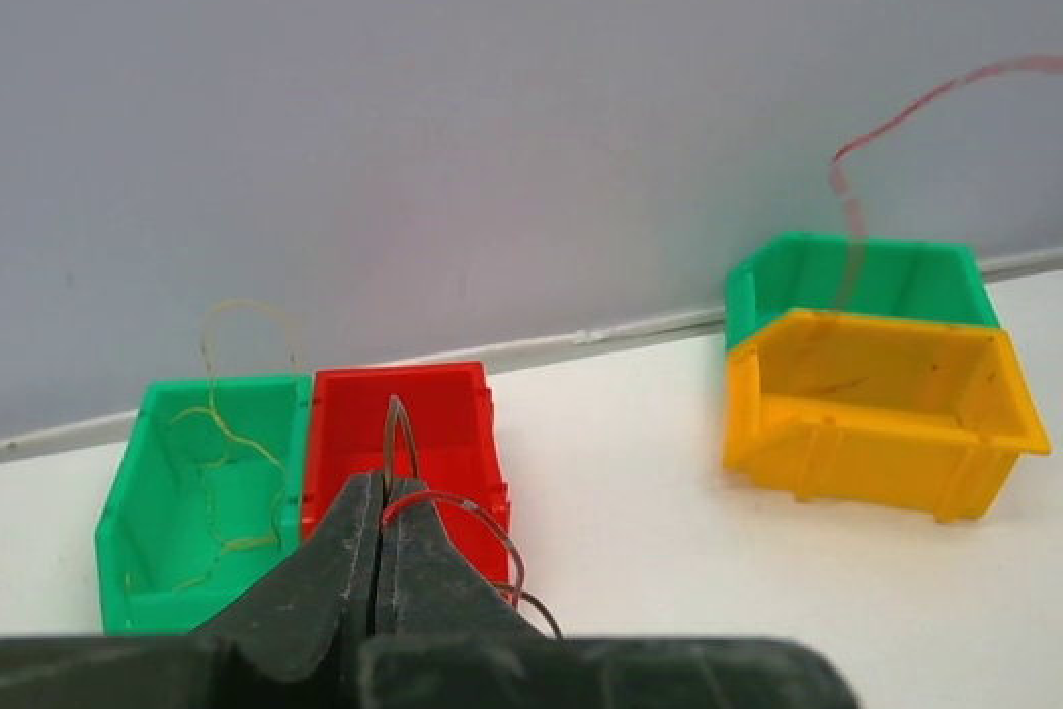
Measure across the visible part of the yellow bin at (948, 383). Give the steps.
Physical size ≈ 13.1 cm
Opposite edges: (878, 503), (896, 322)
Apparent size = √((896 - 878)² + (503 - 322)²) = 182 px
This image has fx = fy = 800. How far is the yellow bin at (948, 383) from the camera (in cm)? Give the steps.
Distance from the camera = focal length · physical size / apparent size = 800 · 13.1 / 182 = 57.6 cm
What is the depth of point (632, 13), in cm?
55.1
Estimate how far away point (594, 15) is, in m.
0.55
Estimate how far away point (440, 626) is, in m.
0.08
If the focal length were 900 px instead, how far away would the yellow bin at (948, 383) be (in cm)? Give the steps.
Distance from the camera = focal length · physical size / apparent size = 900 · 13.1 / 182 = 64.8 cm
